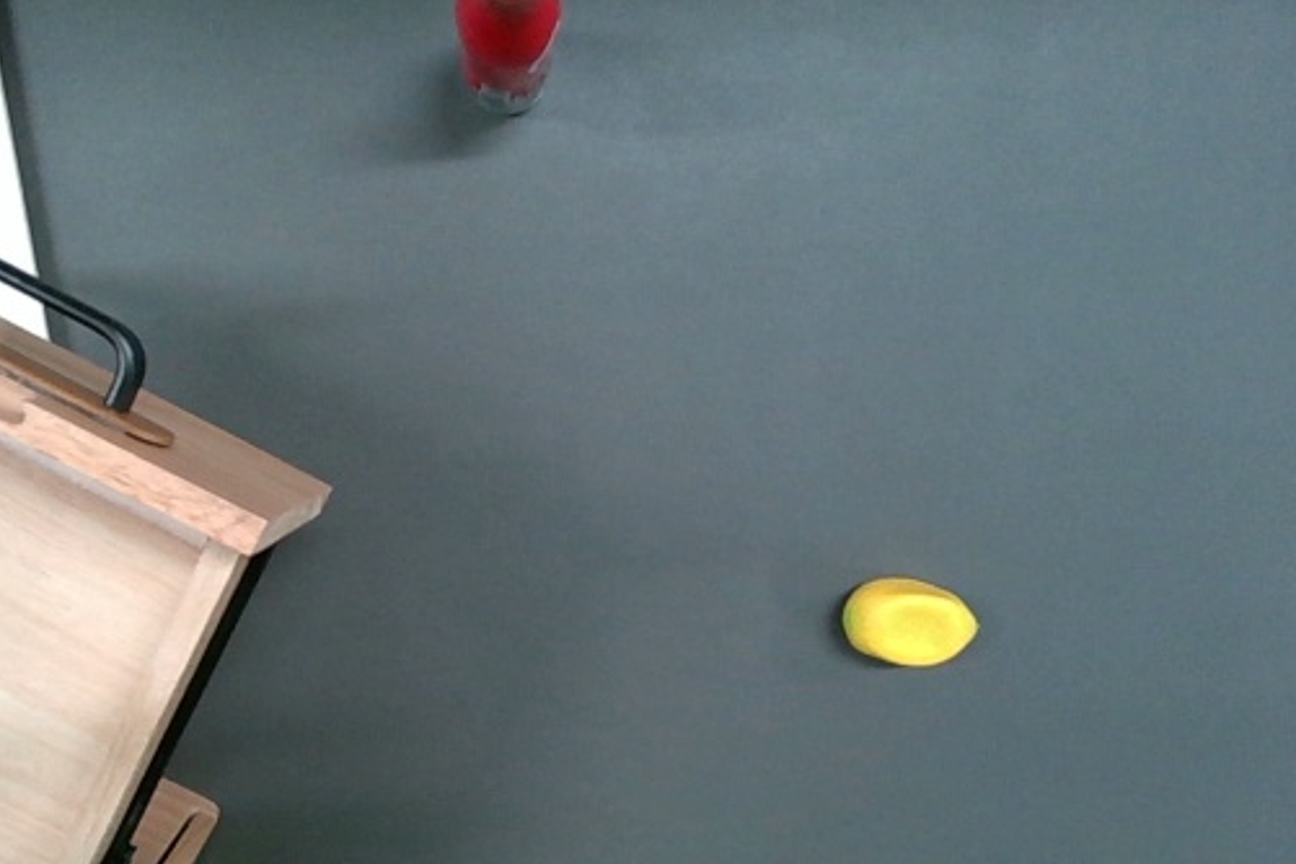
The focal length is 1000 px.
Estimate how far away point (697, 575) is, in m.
0.67
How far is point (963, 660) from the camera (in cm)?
68.7
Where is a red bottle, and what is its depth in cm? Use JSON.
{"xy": [508, 6], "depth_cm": 44.9}
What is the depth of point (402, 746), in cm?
69.2
